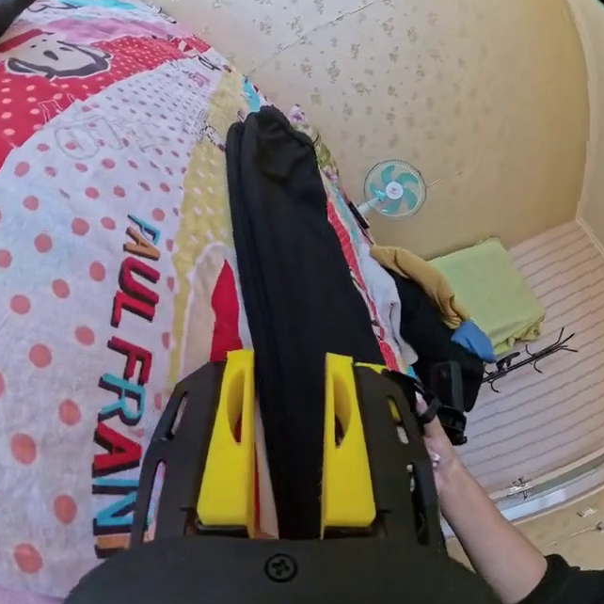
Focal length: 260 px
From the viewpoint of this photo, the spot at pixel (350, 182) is 189.0 cm away.
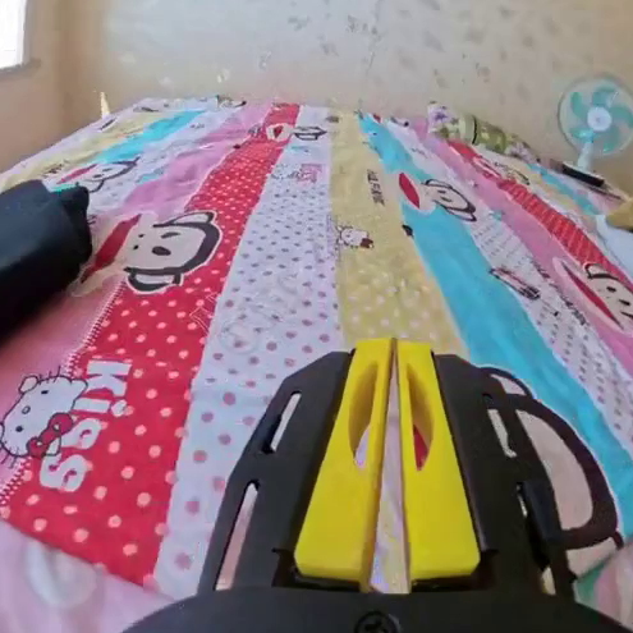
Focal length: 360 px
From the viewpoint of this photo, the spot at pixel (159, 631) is 4.4 cm away.
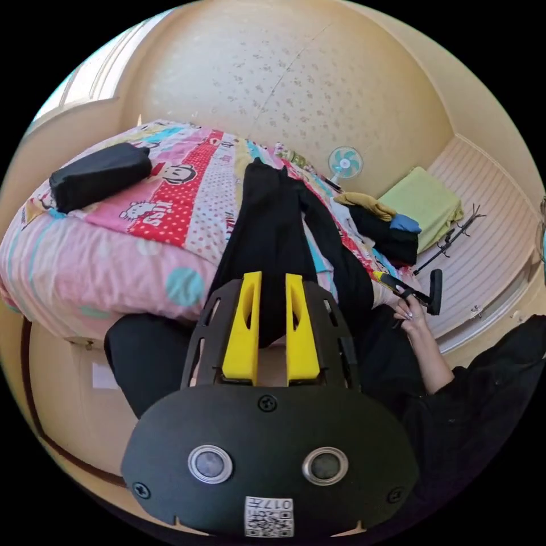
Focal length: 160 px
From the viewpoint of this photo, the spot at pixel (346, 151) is 141.3 cm away.
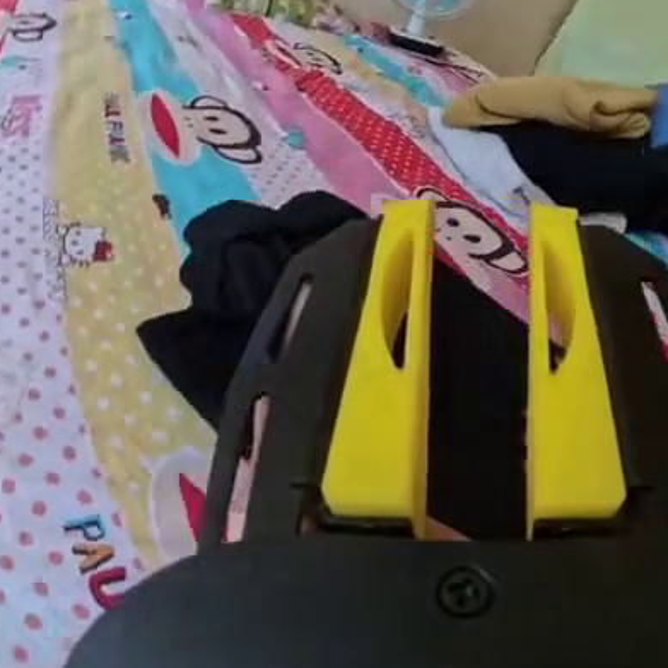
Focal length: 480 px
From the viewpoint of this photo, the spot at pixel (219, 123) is 73.5 cm away.
